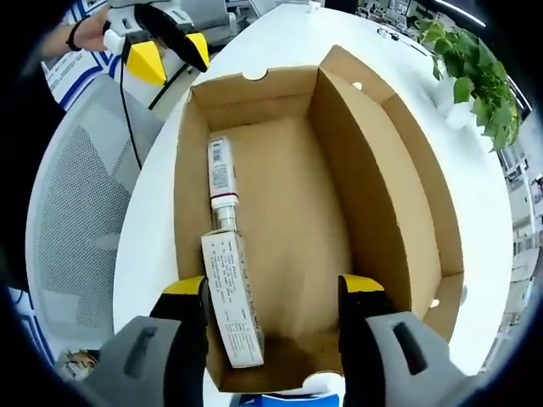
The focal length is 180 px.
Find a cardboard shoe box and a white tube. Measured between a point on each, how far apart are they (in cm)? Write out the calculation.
Cardboard shoe box: at (336, 199), depth ≈ 20.2 cm
White tube: at (223, 192), depth ≈ 17.6 cm
Gap in the image plane ≈ 12.5 cm
Depth gap = 20.2 - 17.6 = 2.6 cm
Straight-line distance = √(gap in the image plane² + depth gap²) = √(12.5² + 2.6²) = 12.8 cm
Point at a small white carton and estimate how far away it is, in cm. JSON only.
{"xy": [223, 249], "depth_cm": 12.7}
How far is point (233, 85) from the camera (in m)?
0.168
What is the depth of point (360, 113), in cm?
14.9
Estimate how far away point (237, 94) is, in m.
0.182
